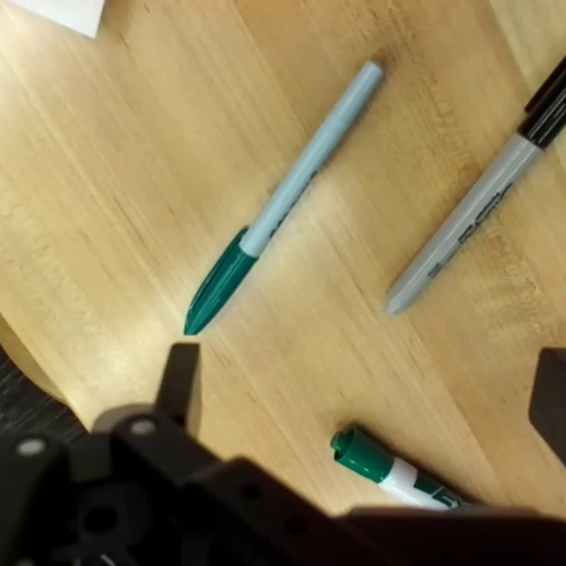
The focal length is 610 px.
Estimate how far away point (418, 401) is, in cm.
28.5
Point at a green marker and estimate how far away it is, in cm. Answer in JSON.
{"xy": [244, 250], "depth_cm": 25.9}
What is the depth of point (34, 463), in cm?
10.0
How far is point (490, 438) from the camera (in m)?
0.285
